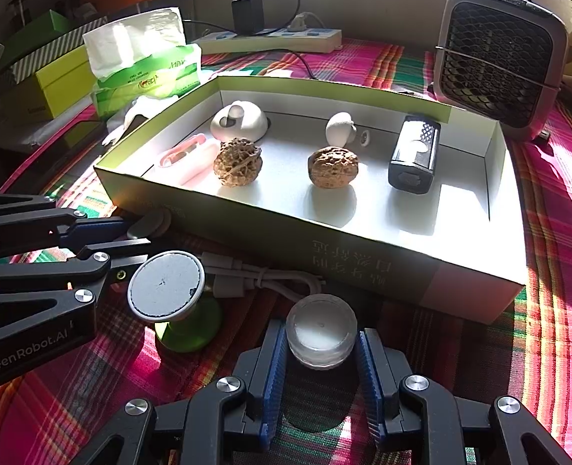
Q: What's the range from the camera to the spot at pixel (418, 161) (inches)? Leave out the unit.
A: 6.4
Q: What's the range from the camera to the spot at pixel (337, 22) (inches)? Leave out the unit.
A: 19.6
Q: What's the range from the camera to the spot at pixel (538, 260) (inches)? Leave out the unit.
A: 5.3
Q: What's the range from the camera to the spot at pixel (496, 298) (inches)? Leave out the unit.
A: 4.0
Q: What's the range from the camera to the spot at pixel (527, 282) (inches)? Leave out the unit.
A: 5.0
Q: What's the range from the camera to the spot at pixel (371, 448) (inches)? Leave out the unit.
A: 3.6
